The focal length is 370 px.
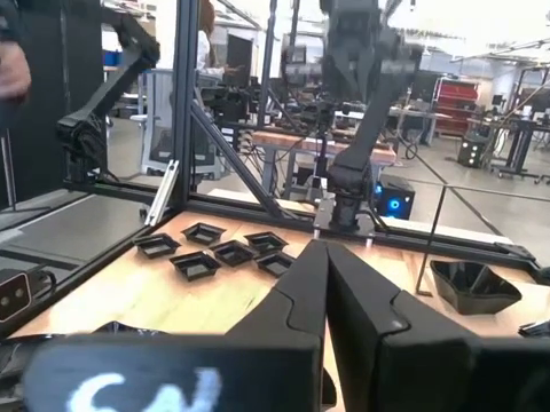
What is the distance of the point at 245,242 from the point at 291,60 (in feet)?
1.050

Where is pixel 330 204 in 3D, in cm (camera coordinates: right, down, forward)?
(11.4, -0.4, 75.8)

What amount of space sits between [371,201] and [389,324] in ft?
2.373

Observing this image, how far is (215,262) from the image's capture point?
575mm

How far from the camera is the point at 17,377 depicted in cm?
31.8

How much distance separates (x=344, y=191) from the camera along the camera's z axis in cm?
73.8

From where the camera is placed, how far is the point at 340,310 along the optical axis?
88 millimetres

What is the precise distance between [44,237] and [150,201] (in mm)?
1682

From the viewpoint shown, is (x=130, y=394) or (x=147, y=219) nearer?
(x=130, y=394)

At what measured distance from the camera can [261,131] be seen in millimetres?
1903

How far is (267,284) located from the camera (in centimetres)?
54.4

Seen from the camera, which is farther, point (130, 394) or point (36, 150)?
point (36, 150)

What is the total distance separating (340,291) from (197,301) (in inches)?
16.79

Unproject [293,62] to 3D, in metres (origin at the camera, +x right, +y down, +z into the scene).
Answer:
(0.026, -0.198, 0.508)

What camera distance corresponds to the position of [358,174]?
2.342 feet

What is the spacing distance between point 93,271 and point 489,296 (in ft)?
1.789

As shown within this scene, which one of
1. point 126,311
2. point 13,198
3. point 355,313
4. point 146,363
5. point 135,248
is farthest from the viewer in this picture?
point 13,198

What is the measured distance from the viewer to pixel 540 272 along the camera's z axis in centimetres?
63.1

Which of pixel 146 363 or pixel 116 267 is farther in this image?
pixel 116 267

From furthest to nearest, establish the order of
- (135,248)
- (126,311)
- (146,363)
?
(135,248)
(126,311)
(146,363)

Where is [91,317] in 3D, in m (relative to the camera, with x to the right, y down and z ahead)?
(-0.212, 0.129, 0.435)

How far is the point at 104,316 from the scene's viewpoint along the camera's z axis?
43.9 cm

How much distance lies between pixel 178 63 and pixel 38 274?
0.426m
